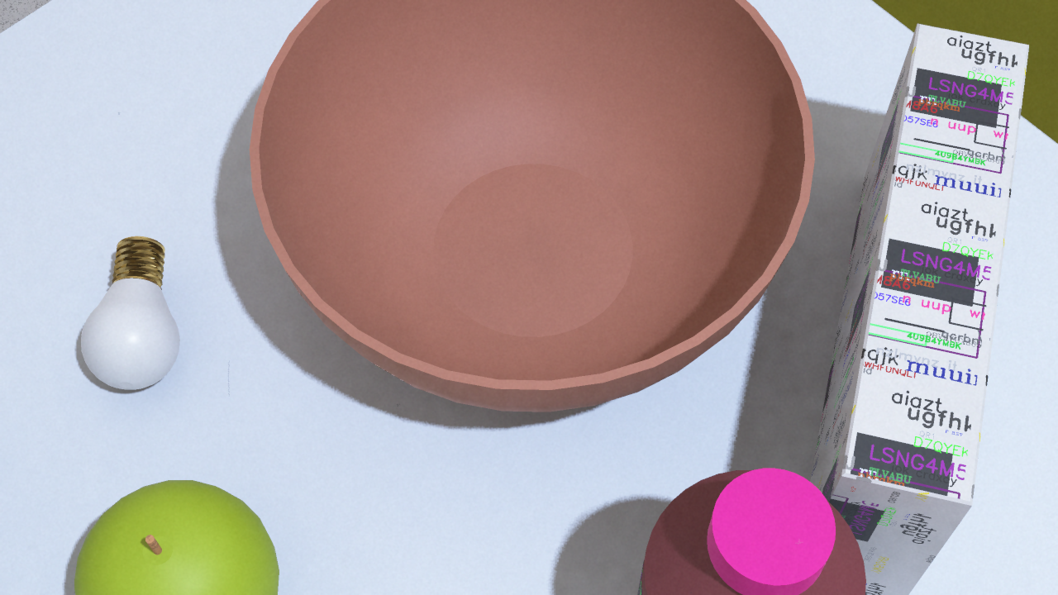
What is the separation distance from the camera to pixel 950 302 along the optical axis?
435mm

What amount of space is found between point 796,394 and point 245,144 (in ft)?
0.73

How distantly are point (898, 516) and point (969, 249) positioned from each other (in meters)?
0.08

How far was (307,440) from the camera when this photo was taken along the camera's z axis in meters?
0.52

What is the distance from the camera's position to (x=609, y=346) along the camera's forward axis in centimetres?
52.2

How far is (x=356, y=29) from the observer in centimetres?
52.5

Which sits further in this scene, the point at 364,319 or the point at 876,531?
the point at 364,319

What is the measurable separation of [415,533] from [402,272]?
0.308 ft

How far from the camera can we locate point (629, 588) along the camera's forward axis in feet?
1.61

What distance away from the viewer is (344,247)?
0.52 metres

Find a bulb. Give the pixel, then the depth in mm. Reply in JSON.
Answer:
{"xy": [132, 321], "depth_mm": 502}

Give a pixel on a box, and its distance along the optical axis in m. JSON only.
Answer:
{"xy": [922, 305], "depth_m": 0.435}

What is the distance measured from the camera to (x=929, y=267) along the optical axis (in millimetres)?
440

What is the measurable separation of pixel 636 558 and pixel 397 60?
0.19 metres

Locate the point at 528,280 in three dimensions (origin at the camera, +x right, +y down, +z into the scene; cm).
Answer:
(0.0, -0.6, 53.9)

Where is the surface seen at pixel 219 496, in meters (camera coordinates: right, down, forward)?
(-0.093, 0.060, 0.459)

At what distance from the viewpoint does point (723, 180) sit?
531mm

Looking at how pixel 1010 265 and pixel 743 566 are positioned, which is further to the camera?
pixel 1010 265

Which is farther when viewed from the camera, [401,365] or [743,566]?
[401,365]
